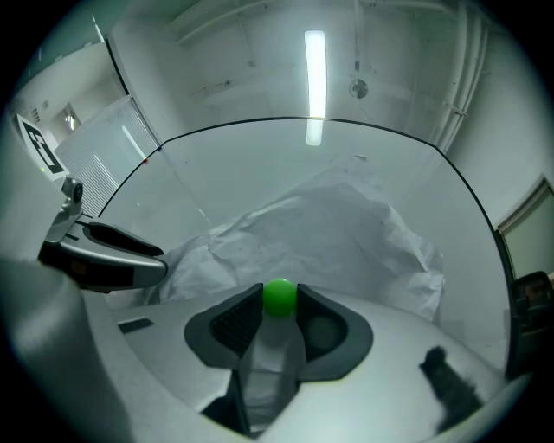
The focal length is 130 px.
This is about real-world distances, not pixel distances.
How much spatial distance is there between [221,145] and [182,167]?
0.365 feet

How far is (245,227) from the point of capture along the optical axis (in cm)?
14.4

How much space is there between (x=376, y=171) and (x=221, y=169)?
0.904ft

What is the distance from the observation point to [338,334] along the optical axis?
4.8cm

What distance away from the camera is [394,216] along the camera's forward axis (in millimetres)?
127

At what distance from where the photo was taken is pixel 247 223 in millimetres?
147

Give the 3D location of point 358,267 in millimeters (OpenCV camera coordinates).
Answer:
(73, 43, 106)

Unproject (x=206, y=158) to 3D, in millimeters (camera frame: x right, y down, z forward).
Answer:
(-167, -143, 261)

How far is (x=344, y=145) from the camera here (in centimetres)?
23.3

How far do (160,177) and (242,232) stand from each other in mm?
311

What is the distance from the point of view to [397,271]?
0.312 feet

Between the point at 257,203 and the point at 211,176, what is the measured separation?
0.407ft

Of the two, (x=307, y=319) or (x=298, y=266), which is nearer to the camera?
(x=307, y=319)

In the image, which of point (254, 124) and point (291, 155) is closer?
point (291, 155)

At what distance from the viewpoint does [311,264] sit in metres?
0.115

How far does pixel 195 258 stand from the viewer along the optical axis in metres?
0.128

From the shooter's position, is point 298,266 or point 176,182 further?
point 176,182

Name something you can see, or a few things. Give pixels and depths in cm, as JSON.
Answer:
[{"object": "magnet", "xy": [280, 296], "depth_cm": 10.9}]
